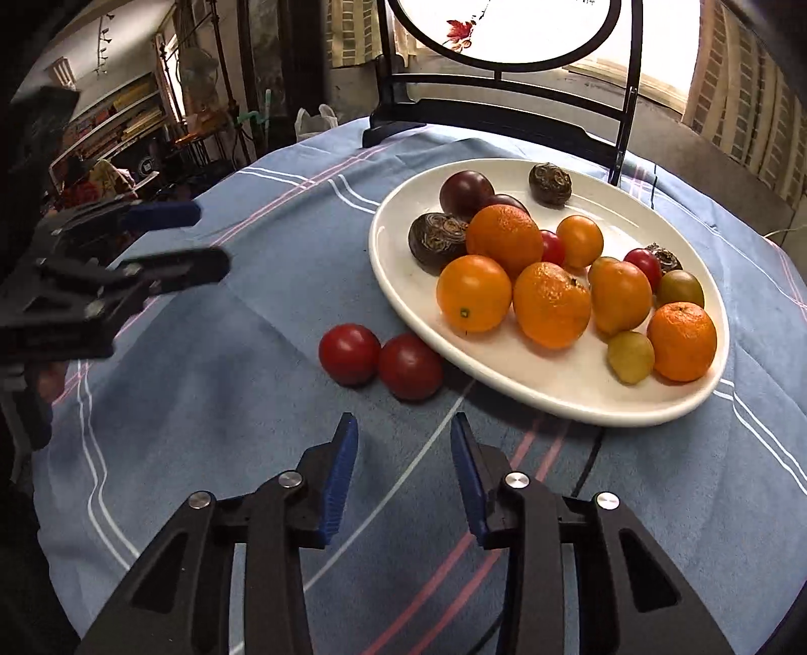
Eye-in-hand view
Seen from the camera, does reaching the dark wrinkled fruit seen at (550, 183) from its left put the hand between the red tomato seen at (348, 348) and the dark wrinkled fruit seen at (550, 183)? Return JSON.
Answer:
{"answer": "yes"}
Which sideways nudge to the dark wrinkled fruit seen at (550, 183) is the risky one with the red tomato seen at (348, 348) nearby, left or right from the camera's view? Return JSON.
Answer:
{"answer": "left"}
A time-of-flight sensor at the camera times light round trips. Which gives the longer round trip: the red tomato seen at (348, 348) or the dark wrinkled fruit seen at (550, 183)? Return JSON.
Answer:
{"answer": "the dark wrinkled fruit"}
